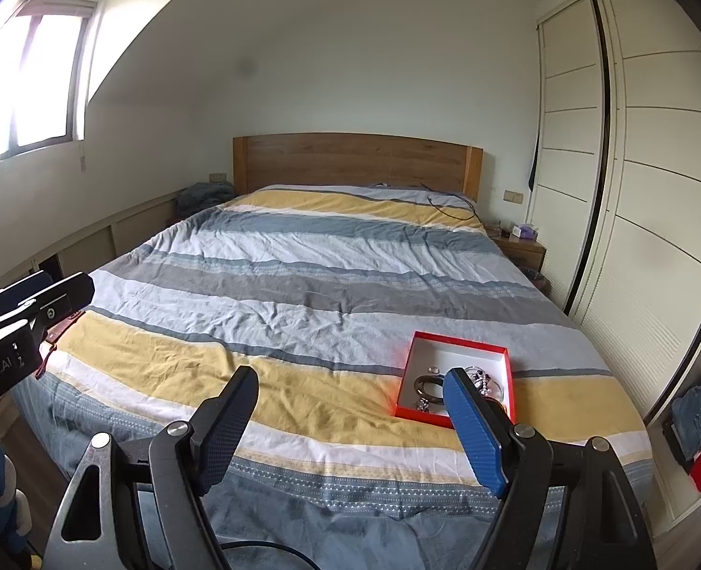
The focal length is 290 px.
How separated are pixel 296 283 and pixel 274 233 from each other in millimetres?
516

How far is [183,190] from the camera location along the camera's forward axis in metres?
2.00

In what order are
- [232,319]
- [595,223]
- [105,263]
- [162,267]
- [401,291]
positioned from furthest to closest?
[105,263]
[595,223]
[162,267]
[401,291]
[232,319]

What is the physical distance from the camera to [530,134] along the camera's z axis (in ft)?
5.53

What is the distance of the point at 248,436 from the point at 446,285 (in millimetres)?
683

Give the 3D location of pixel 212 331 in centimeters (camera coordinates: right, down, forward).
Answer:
(-30.6, 10.1, 59.0)

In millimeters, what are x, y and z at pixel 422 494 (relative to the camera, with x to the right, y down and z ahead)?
(91, 263, 290)

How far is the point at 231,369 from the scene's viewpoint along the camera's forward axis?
0.49 metres

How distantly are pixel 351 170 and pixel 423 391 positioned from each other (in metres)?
1.77

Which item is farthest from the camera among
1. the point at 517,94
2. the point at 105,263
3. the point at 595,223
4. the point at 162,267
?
the point at 517,94

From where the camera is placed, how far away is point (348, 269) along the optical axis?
93.1 cm

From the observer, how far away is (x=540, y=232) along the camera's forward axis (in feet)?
5.83

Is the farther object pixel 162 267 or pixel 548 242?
pixel 548 242

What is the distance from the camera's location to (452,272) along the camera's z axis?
96.1cm

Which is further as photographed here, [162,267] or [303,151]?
[303,151]

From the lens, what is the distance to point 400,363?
0.54 m

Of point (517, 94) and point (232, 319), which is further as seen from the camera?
point (517, 94)

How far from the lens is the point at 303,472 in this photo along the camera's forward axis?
0.33 m

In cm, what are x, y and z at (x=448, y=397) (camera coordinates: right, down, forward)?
(4.2, 4.8, 11.4)

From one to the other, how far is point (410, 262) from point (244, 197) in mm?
1341

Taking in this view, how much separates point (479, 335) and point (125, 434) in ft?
2.39

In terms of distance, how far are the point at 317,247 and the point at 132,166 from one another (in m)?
1.48

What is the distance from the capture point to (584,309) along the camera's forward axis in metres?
1.24
